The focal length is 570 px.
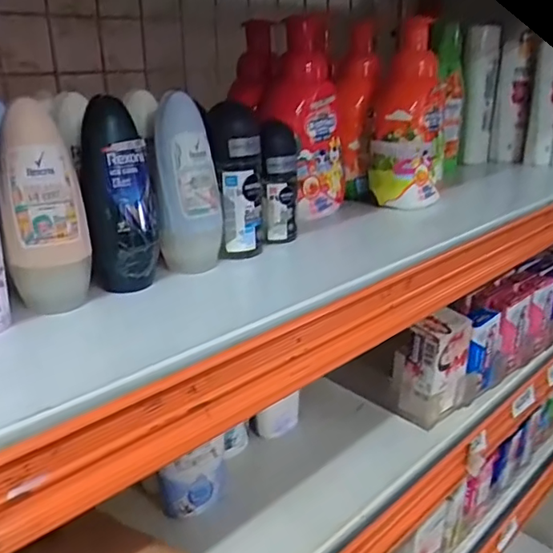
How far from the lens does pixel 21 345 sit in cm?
30.1

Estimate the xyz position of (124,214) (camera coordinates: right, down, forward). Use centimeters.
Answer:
(-8.7, -3.5, 32.9)

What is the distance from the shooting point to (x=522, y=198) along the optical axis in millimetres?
771

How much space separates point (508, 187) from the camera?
77.3cm

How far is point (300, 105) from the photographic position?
1.539 feet

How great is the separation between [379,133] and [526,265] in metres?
0.302

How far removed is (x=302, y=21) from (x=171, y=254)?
0.759 ft

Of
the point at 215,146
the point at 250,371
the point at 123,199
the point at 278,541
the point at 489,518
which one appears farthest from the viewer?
the point at 489,518

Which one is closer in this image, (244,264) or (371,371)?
(244,264)

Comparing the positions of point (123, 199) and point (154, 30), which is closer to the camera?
point (123, 199)

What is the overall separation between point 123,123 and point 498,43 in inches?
22.42

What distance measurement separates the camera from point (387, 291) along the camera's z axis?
0.372 meters

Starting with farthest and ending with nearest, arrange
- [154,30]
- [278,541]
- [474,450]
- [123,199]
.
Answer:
[154,30]
[474,450]
[278,541]
[123,199]

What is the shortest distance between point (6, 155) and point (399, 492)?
0.373m

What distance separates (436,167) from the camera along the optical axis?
0.535 metres

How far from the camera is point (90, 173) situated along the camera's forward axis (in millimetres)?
321

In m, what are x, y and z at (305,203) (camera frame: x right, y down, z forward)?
(0.025, -0.061, 0.484)

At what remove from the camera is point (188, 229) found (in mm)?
357

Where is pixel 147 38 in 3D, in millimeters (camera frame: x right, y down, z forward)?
(-141, -259, 628)

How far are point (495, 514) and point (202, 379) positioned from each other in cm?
61.6

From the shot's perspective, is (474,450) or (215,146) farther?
(474,450)

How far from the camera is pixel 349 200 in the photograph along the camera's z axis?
557mm

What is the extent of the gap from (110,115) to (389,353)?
37.3 centimetres
